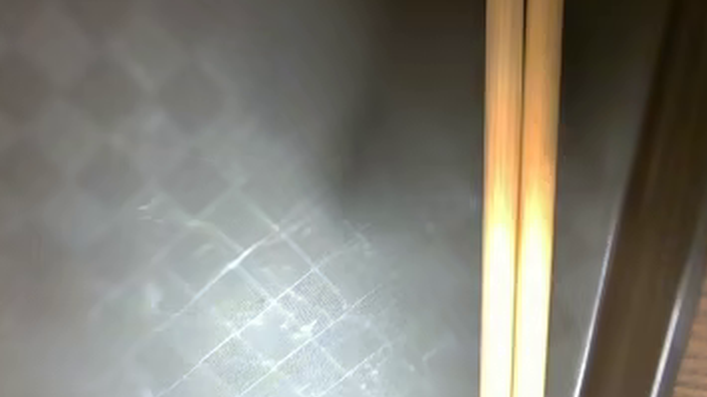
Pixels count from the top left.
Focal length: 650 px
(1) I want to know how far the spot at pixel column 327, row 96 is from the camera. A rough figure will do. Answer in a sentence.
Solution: Its depth is about 13 cm.
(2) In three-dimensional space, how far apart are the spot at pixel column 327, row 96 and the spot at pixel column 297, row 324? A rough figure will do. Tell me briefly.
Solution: roughly 5 cm
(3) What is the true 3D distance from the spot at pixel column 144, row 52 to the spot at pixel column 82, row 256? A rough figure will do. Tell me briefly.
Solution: Roughly 5 cm in a straight line.
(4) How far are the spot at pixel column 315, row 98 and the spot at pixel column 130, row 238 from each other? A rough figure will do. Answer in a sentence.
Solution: I get 5 cm.
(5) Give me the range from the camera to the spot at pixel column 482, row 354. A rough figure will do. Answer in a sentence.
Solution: I'd estimate 14 cm.
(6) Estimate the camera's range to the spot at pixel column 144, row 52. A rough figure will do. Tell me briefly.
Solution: Estimated at 13 cm.
